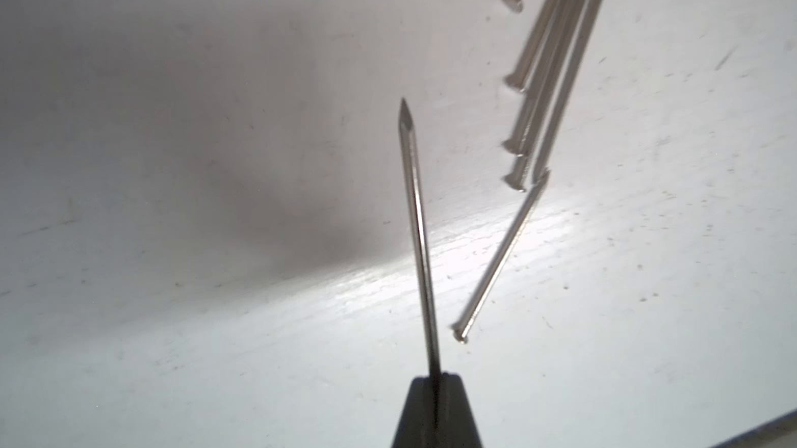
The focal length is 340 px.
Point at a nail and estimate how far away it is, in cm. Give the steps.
Position in the image: (466, 320)
Edges: (457, 340), (537, 182)
Apparent size = sqrt((537 - 457)^2 + (340 - 182)^2) = 177 px
Physical size ≈ 7.0 cm
Distance from the camera = focal length * physical size / apparent size = 340 * 7.0 / 177 = 13.4 cm
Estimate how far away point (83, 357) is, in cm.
12.0
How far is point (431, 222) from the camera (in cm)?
13.2
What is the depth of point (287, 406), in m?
0.14
